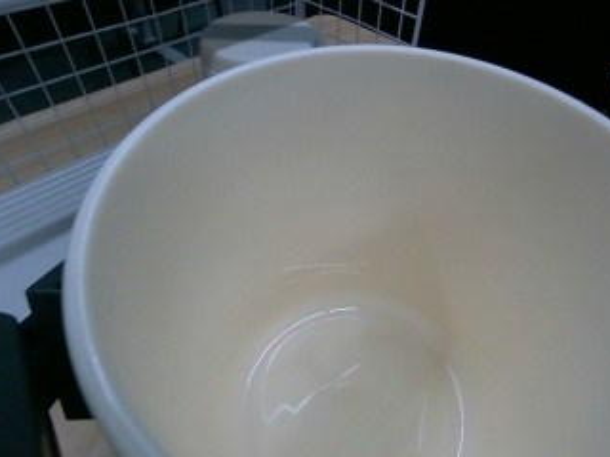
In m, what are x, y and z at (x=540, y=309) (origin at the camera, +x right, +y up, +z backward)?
(0.063, -0.022, -0.106)

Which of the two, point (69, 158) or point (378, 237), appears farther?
point (69, 158)

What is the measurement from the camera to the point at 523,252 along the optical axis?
111 mm

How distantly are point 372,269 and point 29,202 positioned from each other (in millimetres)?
305

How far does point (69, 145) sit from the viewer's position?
40.6cm

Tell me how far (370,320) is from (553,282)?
0.070m

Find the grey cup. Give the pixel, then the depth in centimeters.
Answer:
[258,33], 27.6 centimeters

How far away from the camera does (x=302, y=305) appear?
0.506 ft

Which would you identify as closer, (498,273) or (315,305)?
(498,273)

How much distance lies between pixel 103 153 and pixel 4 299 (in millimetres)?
152

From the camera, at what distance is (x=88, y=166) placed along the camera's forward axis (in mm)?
368

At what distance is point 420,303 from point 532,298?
4.7 cm

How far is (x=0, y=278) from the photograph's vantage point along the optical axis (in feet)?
0.955

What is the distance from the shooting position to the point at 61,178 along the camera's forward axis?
1.175 ft

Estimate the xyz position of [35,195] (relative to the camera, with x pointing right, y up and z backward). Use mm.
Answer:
(-213, 27, -344)

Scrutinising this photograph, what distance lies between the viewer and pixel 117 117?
1.445 ft

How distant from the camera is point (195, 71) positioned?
0.510 m
